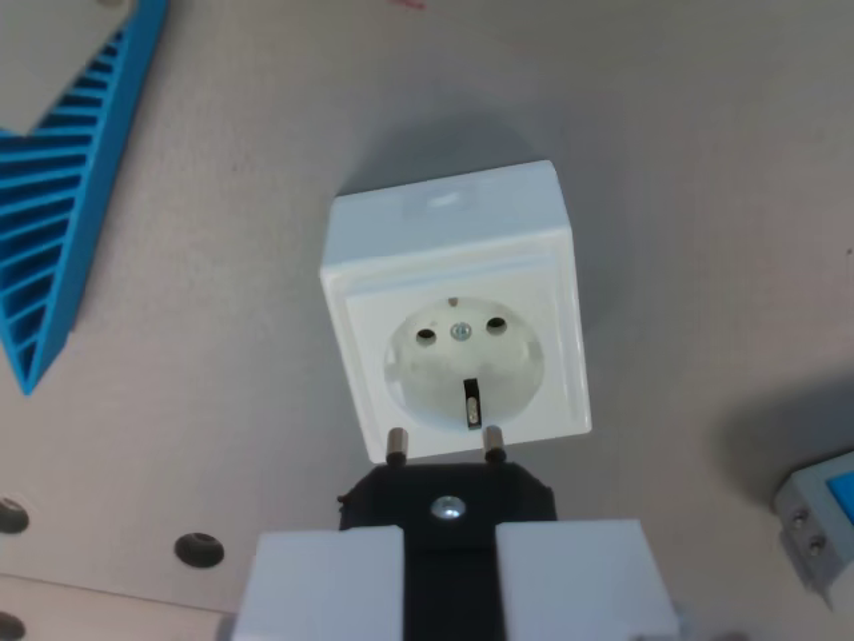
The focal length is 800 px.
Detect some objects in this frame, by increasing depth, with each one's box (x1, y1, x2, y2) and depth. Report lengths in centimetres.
1. white power socket: [322, 162, 591, 462], 19.8 cm
2. blue plastic basket: [0, 0, 167, 394], 20.2 cm

